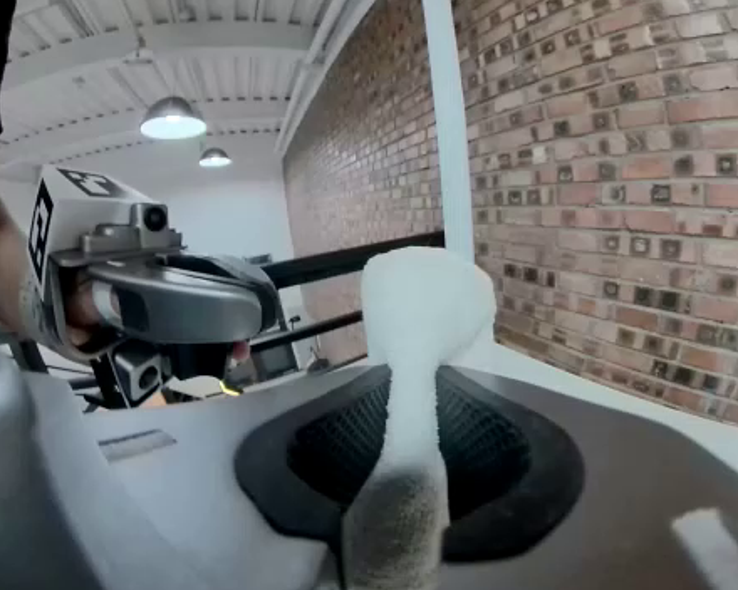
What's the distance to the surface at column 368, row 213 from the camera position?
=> about 1.854 meters
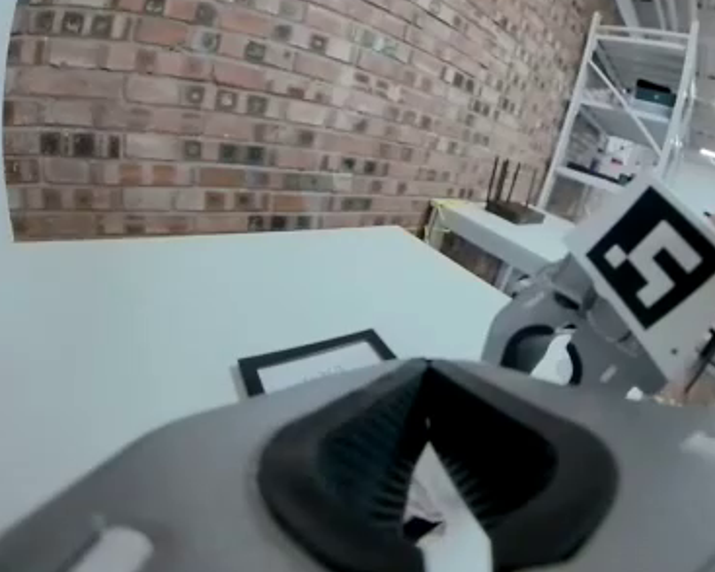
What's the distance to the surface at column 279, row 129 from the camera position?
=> about 0.724 meters
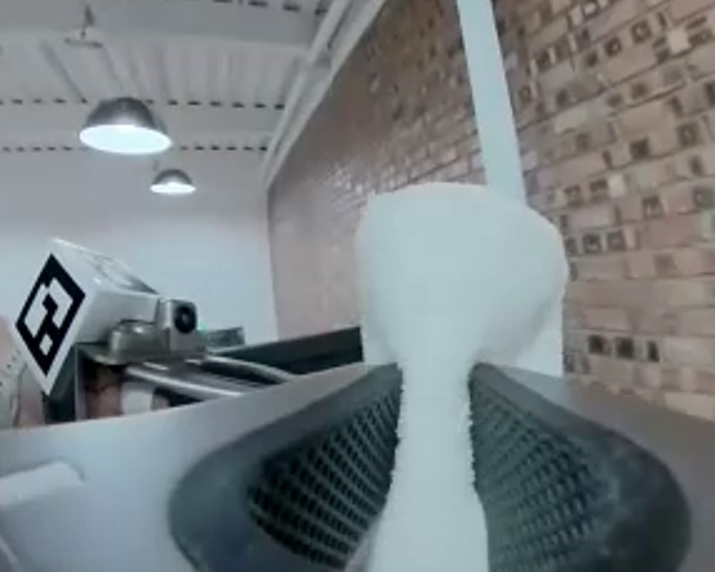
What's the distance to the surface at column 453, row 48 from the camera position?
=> about 1.247 meters
